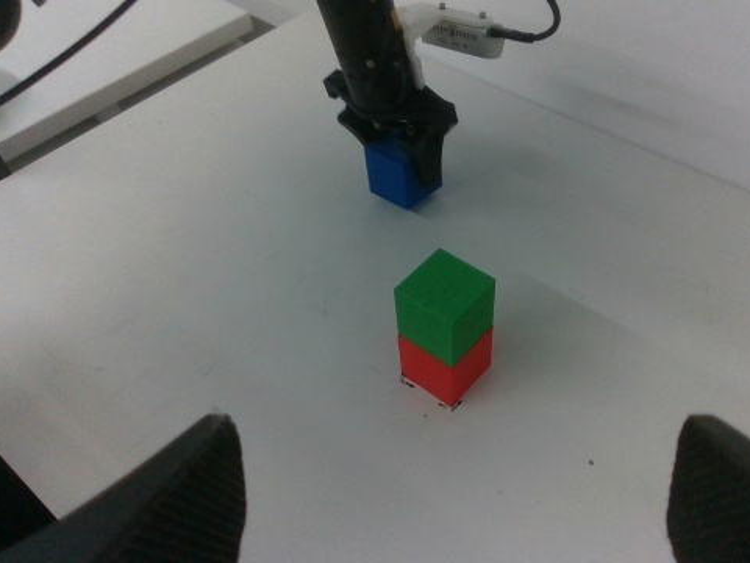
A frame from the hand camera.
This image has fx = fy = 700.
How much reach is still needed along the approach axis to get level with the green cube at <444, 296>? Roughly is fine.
0.33 m
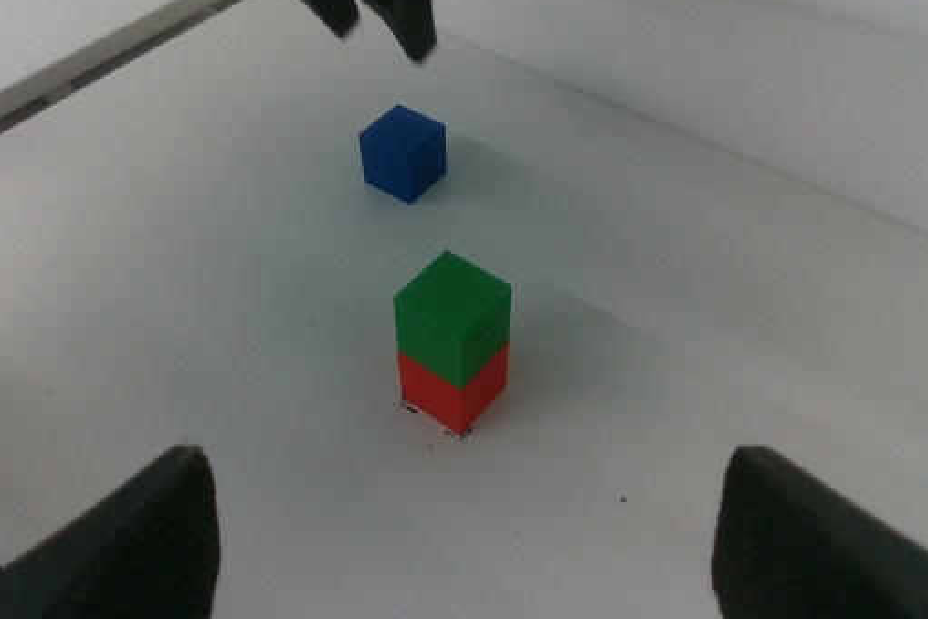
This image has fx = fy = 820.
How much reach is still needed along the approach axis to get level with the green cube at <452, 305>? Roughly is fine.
0.33 m
